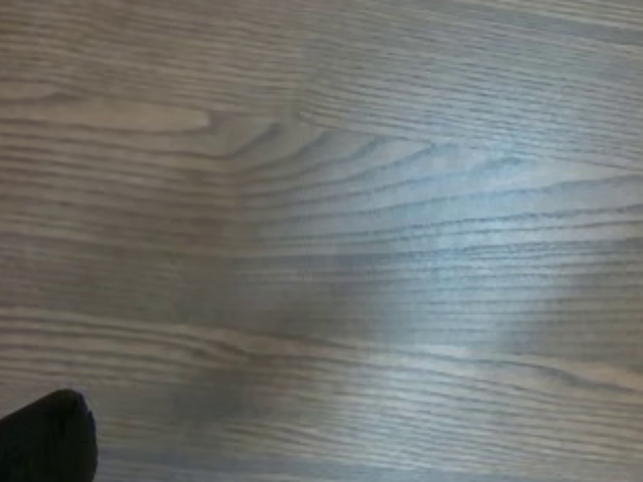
### Quick one: depth of point (568, 168)? Give it in mm.
I'd say 391 mm.

### Camera distance of point (166, 378)? Give it in mm.
Its depth is about 401 mm.

### From the camera, how far is point (13, 354)? Give it in mm.
I'd say 404 mm.

### Point (7, 327) is how far from the camera? Give it in mm.
That's 404 mm.

### From where this photo was taken, how far away is point (121, 442)? Give it in mm.
About 402 mm.

### What distance is there between point (133, 190) and point (7, 327)? Give it in mm.
Somewhere around 101 mm.

